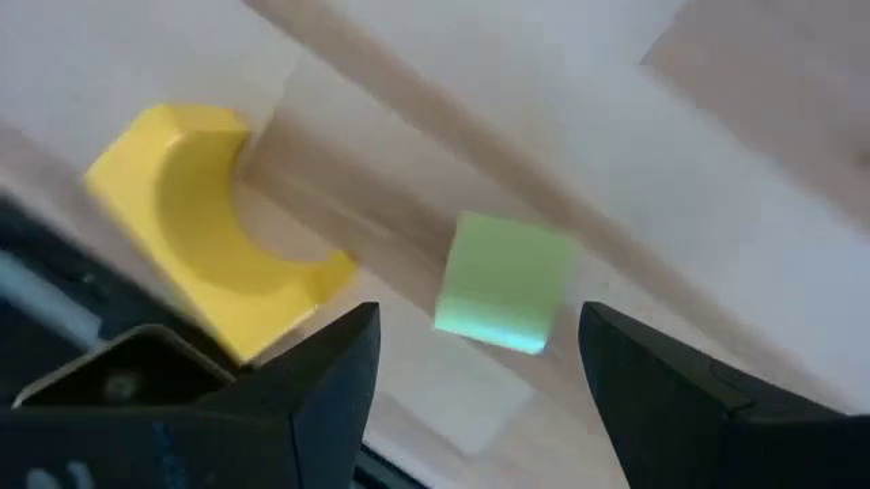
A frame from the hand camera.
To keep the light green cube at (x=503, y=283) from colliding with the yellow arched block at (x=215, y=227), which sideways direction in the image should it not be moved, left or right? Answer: left
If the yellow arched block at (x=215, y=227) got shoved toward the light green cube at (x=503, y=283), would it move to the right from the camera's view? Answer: yes
